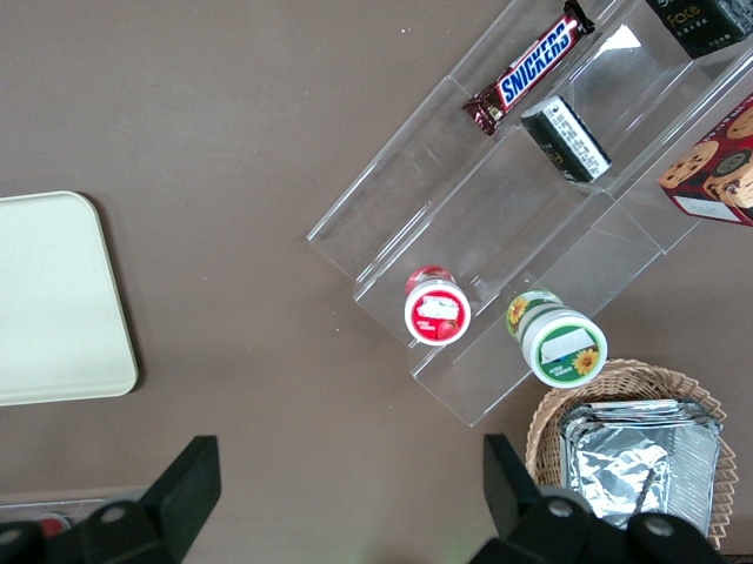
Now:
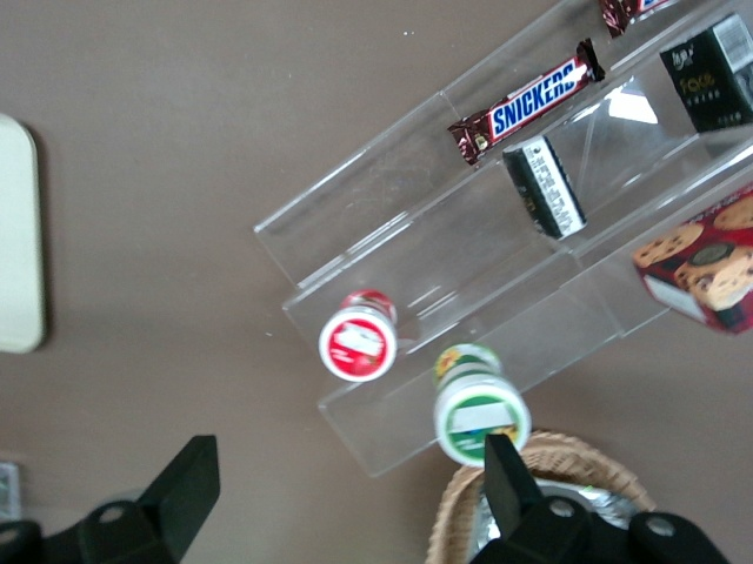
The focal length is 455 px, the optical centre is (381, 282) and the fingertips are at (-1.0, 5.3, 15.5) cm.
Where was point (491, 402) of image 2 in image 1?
[571, 330]
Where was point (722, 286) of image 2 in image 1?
[749, 186]
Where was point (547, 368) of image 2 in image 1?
[604, 296]
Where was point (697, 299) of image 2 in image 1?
[728, 203]
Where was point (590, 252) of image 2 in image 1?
[620, 187]
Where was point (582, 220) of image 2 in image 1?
[607, 161]
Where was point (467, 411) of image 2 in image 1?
[552, 343]
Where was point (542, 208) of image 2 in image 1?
[570, 158]
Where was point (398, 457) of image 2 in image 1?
[490, 402]
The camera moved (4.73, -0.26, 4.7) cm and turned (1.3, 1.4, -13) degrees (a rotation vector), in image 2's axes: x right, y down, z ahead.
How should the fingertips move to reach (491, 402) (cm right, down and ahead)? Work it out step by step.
Same point in image 1: (571, 330)
Lens distortion: small
With the camera's turn undone = (571, 330) rotated by (-1.3, -1.4, 13) degrees = (542, 380)
Shift in x = 542 - 491 = 51 px
Pixels from centre = 542 - 381 = 161 px
Depth = (focal length × move right - pixels from centre × move ahead) / shift = (455 × 4.73 - 161 × 4.7) / 51 = (2152.15 - 756.7) / 51 = 1395.45 / 51 = 27.4 cm
Right of the camera = (x - centre x) × depth / focal length = (491 - 381) × 27.4 / 455 = 6.6 cm
Down from the camera = (y - centre y) × depth / focal length = (402 - 282) × 27.4 / 455 = 7.2 cm
Offset = (right, down, depth) - fingertips = (6.6, 7.2, 27.4) - (-1.0, 5.3, 15.5) = (7.6, 1.9, 11.9) cm
If I closed now, would that point be between the fingertips? no
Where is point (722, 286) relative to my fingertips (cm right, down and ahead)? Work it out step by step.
Same point in image 1: (749, 186)
Lens distortion: small
With the camera's turn undone = (749, 186) rotated by (-1.3, -1.4, 13) degrees = (741, 280)
Shift in x = 741 - 722 = 19 px
Pixels from centre = 741 - 381 = 360 px
Depth = (focal length × move right - pixels from centre × move ahead) / shift = (455 × 4.73 - 360 × 4.7) / 19 = (2152.15 - 1692) / 19 = 460.15 / 19 = 24.2 cm
Right of the camera ≈ 18.4 cm
Down from the camera ≈ 0.2 cm
Offset = (right, down, depth) - fingertips = (18.4, 0.2, 24.2) - (-1.0, 5.3, 15.5) = (19.4, -5.1, 8.7) cm
If I closed now, would that point be between the fingertips? no
